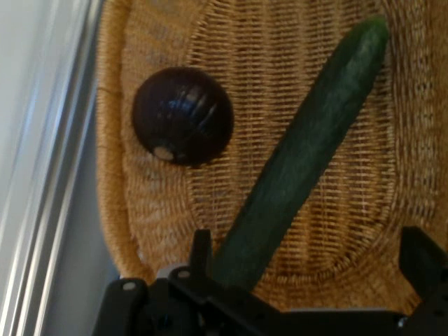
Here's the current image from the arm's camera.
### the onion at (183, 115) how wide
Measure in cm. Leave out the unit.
7.8

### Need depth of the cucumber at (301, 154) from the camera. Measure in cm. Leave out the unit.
29.3

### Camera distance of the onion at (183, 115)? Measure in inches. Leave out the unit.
12.0

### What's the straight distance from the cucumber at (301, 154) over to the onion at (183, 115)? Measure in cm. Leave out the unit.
8.9

